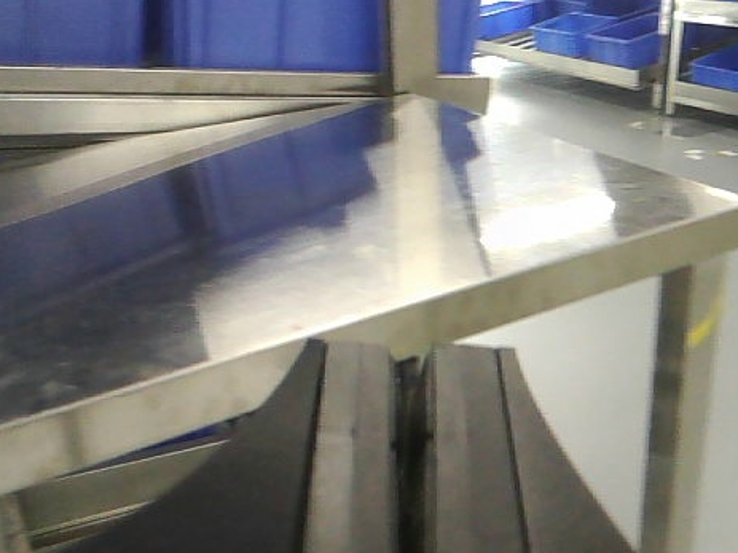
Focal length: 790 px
Prompt: Determine whether the surface at [357, 29] or the surface at [303, 266] is closer to the camera. Use a full sentence.
Response: Of the surface at [357, 29] and the surface at [303, 266], the one in front from the camera's view is the surface at [303, 266].

Prompt: Distance from camera: which is greater, the surface at [198, 69] or the surface at [660, 419]? Use a full sentence.
Response: Between the surface at [198, 69] and the surface at [660, 419], the object deeper in the scene is the surface at [198, 69].

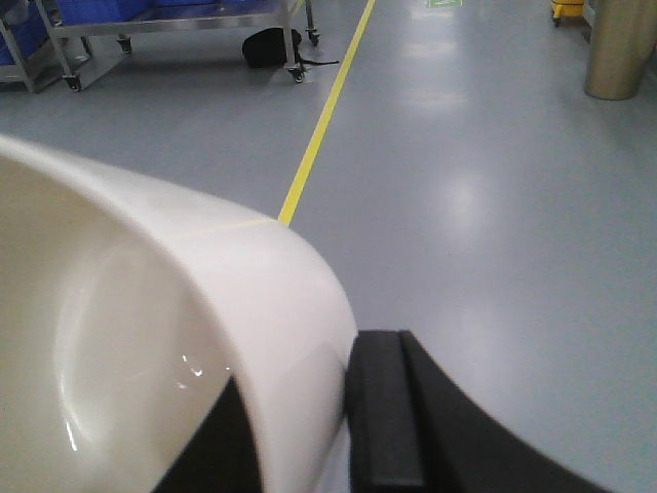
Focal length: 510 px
Prompt: Determine whether the grey floor at pixel [493, 205] or the surface at [259, 280] is closer to the camera. Use a full sentence.
Response: Of the grey floor at pixel [493, 205] and the surface at [259, 280], the one in front from the camera's view is the surface at [259, 280].

Prompt: Distance from camera: which is greater, the white bin at pixel [154, 339] or the surface at [59, 14]? Use a full sentence.
Response: Between the white bin at pixel [154, 339] and the surface at [59, 14], the object deeper in the scene is the surface at [59, 14].

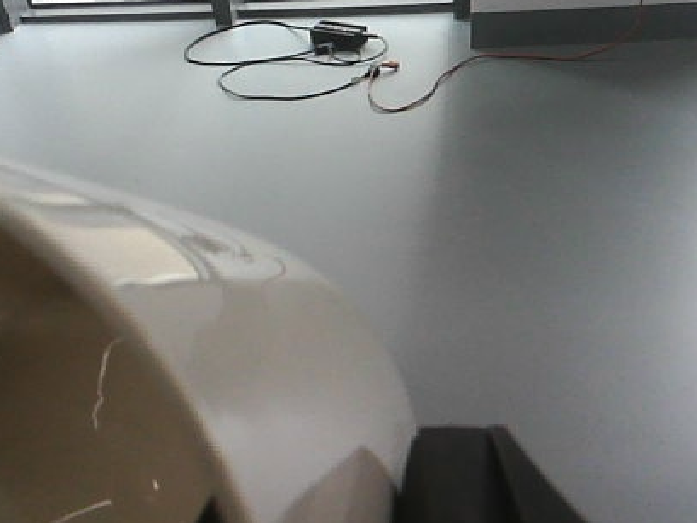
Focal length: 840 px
Prompt: Determine whether the white bin at pixel [82, 392] or the surface at [311, 94] is closer to the camera. Use a full sentence.
Response: Of the white bin at pixel [82, 392] and the surface at [311, 94], the one in front from the camera's view is the white bin at pixel [82, 392].

Prompt: Distance from camera: which is greater, the surface at [532, 215] or the surface at [460, 65]? Use a full sentence.
Response: Between the surface at [532, 215] and the surface at [460, 65], the object deeper in the scene is the surface at [460, 65].

